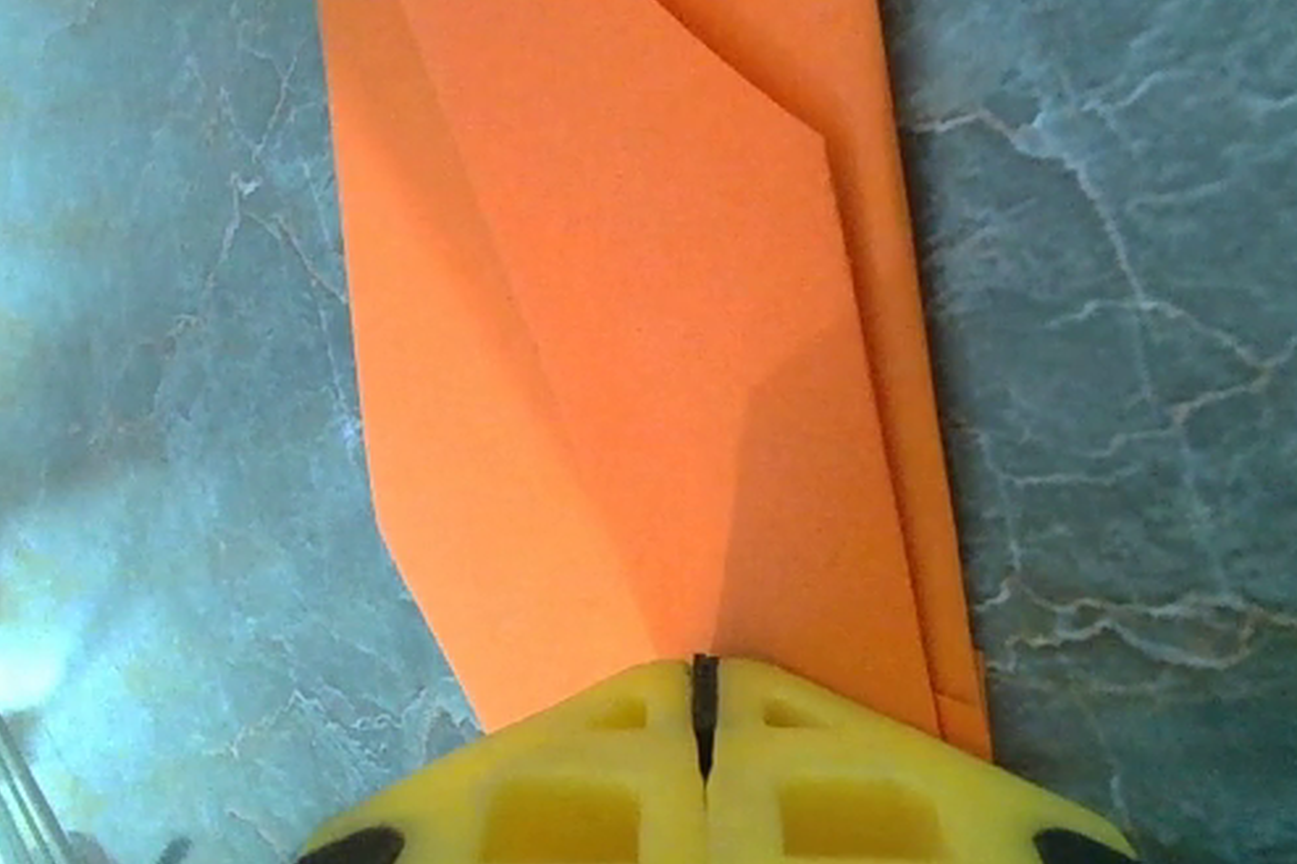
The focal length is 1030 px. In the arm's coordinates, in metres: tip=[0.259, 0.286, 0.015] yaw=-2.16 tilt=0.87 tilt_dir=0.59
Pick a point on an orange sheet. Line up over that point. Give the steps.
Orange sheet: pixel (639, 305)
Spot straight below the gripper: (747, 703)
Gap right in the picture ≈ -0.006 m
Gap up in the picture ≈ 0.037 m
Picture right, in the arm's axes = (cos(yaw), sin(yaw)) = (cos(-2.16), sin(-2.16)) = (-0.556, -0.831)
Picture up, in the arm's axes = (-sin(yaw), cos(yaw)) = (0.831, -0.556)
Move = gap right · picture right + gap up · picture up = -0.006 · (-0.556, -0.831) + 0.037 · (0.831, -0.556) = (0.034, -0.016) m
Goal = tip + move = (0.259, 0.286) + (0.034, -0.016) = (0.293, 0.270) m
Length of the move = √(0.034² + (-0.016)²) = 0.038 m
Lined up already (within 0.02 m)? 0.038 ≥ 0.02, so no
